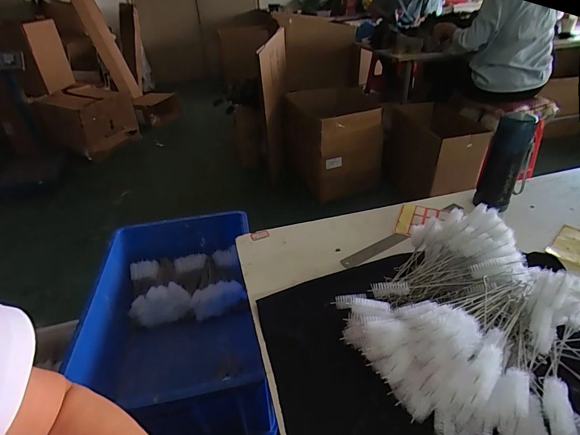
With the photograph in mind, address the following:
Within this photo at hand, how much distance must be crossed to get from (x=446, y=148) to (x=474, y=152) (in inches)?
5.61

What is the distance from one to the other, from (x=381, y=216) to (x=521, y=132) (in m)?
0.309

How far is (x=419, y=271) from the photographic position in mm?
532

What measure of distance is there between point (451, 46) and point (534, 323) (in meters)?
1.935

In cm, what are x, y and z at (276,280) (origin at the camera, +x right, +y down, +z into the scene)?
(-2.4, 11.1, 61.1)

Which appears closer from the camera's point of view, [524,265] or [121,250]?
[524,265]

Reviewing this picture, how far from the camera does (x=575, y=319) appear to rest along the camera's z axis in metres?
0.449

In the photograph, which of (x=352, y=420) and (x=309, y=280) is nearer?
(x=352, y=420)

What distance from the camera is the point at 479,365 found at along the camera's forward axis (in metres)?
0.337

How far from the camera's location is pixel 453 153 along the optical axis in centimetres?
174.2

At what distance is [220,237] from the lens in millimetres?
1164

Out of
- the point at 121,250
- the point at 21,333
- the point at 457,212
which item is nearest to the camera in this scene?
the point at 21,333

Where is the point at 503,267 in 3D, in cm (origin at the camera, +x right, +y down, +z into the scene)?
(30.3, 7.1, 49.1)

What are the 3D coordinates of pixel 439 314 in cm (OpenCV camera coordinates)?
(17.2, 11.1, 39.8)

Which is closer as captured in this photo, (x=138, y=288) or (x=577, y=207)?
(x=577, y=207)

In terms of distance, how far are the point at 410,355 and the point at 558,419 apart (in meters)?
0.137

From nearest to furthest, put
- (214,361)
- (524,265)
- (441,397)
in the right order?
(441,397) → (524,265) → (214,361)

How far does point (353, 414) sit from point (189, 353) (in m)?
0.675

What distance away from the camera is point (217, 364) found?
0.899 metres

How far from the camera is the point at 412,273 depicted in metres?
0.533

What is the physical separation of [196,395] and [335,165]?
4.883 ft

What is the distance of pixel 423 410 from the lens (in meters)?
0.374

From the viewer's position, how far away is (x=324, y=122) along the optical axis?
1771mm
